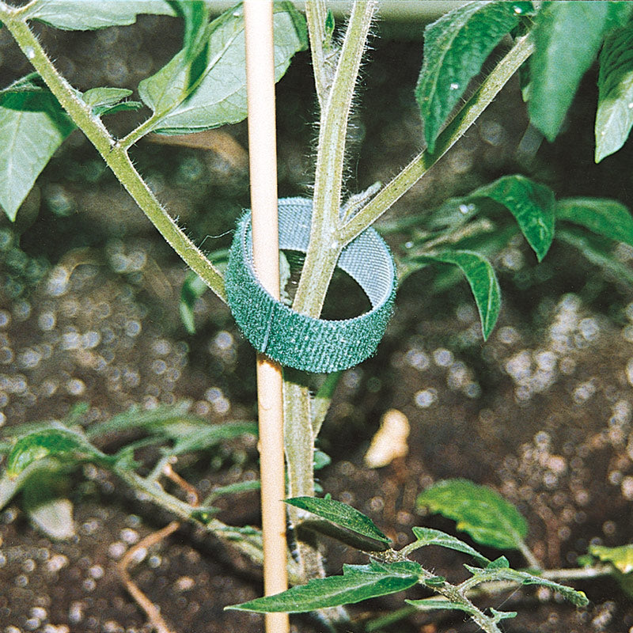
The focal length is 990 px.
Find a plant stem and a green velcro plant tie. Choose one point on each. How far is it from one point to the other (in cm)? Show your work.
Plant stem: pixel (441, 142), depth ~ 31.5 cm
Green velcro plant tie: pixel (301, 327), depth ~ 30.6 cm
Offset in the image plane ~ 7.4 cm
Depth offset = 31.5 - 30.6 = 0.9 cm
Straight-line distance = sqrt(offset in the image plane**2 + depth offset**2) = sqrt(7.4**2 + 0.9**2) = 7.5 cm
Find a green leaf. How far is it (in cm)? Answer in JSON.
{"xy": [339, 588], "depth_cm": 28.5}
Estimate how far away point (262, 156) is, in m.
0.305
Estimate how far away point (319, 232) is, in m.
0.323
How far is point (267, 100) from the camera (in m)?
0.300
